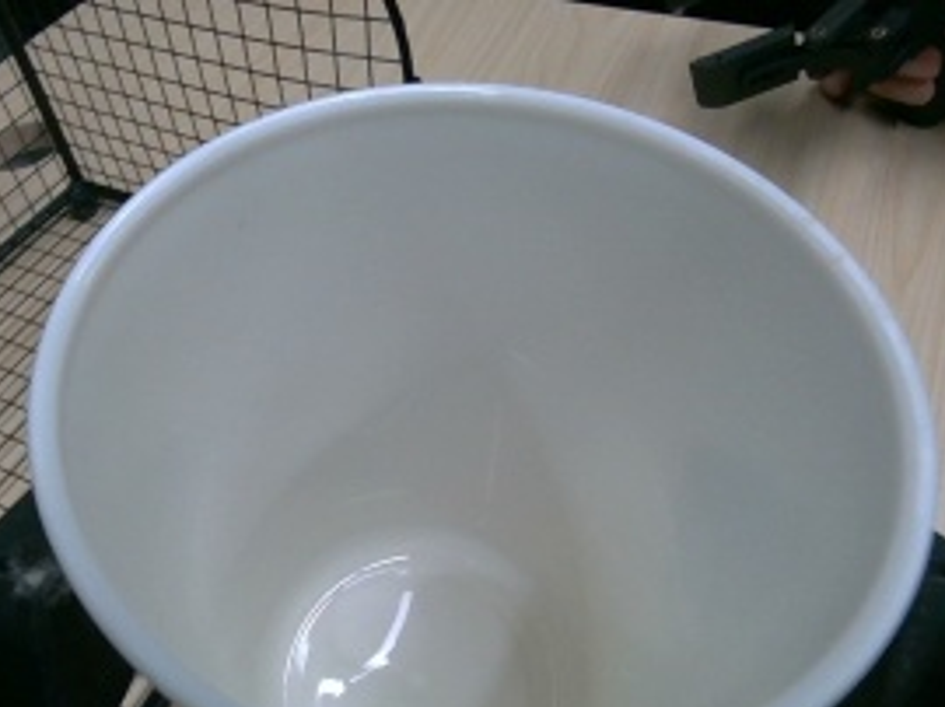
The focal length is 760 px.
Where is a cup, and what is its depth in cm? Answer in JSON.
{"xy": [484, 449], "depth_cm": 11.0}
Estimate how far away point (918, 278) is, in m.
0.314
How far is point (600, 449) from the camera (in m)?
0.093
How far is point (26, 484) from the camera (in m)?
0.288
